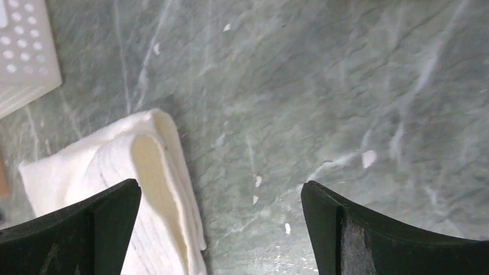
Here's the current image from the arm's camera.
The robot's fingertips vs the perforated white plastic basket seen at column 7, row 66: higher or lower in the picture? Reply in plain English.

The robot's fingertips are lower in the picture.

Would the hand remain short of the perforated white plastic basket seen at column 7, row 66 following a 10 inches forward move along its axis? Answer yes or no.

no

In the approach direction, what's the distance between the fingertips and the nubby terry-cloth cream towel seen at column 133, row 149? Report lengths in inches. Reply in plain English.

In the pointing direction, the distance still to close between the jaws and the nubby terry-cloth cream towel seen at column 133, row 149 is 2.3 inches.

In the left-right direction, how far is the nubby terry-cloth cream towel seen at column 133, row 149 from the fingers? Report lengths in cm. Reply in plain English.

For the fingers to line up with the nubby terry-cloth cream towel seen at column 133, row 149, the hand should shift 7.1 centimeters to the left.

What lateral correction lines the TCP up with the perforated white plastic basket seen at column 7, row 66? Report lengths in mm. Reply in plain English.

Centering the tool tip on the perforated white plastic basket seen at column 7, row 66 calls for a sideways translation of 232 millimeters to the left.

